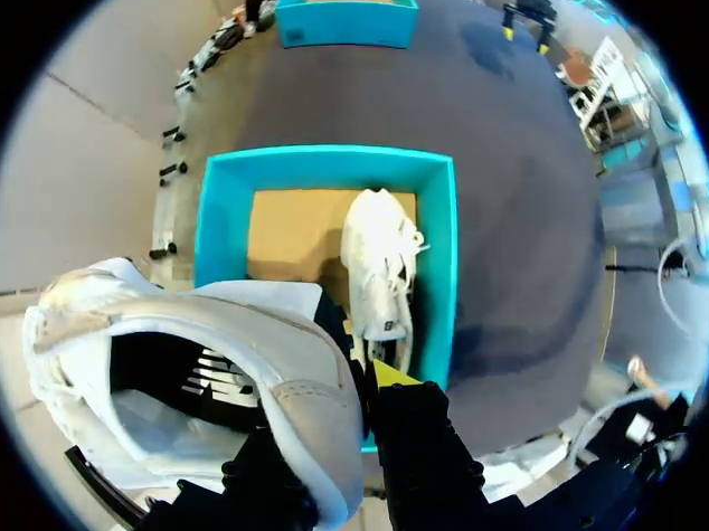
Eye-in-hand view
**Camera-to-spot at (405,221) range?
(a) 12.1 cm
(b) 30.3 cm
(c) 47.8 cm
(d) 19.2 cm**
b

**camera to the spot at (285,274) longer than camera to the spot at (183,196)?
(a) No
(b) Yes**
a

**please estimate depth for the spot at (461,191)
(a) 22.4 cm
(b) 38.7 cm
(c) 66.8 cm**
b

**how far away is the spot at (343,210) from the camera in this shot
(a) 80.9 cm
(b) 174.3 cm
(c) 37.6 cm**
c

